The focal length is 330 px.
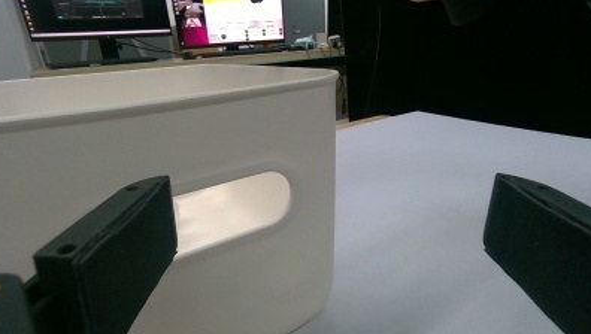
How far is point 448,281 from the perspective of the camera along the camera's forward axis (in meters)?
0.228

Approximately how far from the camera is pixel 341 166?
450 mm

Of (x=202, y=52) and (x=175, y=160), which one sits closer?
(x=175, y=160)

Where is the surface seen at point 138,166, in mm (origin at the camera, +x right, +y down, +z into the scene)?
(-54, 0, 111)

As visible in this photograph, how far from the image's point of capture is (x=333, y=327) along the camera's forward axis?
19.8 centimetres

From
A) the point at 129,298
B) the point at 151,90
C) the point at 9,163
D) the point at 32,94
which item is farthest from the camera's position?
the point at 151,90

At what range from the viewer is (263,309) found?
167mm

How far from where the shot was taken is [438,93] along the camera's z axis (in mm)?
1299

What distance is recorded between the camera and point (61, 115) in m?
0.095

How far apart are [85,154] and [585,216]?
131 millimetres

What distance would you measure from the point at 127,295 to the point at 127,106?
63 mm

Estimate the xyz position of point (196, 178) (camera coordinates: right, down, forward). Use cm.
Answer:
(-3.8, 0.4, 12.3)

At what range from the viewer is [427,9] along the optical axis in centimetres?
127.5

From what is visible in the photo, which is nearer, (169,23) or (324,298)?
(324,298)

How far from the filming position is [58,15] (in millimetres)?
1412

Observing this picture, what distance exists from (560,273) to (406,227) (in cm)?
23.5

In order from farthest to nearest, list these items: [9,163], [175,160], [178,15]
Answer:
[178,15], [175,160], [9,163]

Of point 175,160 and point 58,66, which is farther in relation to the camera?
point 58,66

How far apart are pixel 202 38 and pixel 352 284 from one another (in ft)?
5.830

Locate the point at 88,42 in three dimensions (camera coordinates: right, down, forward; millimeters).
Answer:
(-1165, -703, 1807)

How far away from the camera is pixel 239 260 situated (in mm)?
148

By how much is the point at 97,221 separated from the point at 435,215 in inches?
12.13

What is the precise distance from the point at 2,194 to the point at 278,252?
0.108 metres
